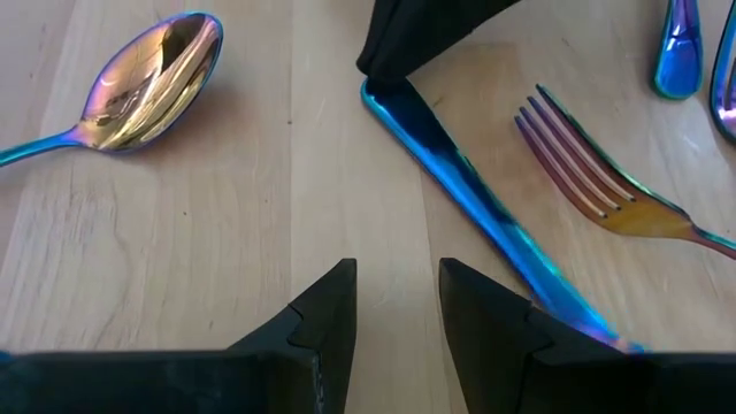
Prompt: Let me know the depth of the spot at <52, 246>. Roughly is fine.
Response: about 12 centimeters

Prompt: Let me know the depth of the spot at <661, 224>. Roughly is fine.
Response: about 11 centimeters

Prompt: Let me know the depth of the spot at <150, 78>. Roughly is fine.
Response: about 13 centimeters

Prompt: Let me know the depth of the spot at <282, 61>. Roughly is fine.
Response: about 15 centimeters

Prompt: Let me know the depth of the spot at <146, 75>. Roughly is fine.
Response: about 13 centimeters

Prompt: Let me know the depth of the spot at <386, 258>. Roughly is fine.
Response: about 12 centimeters

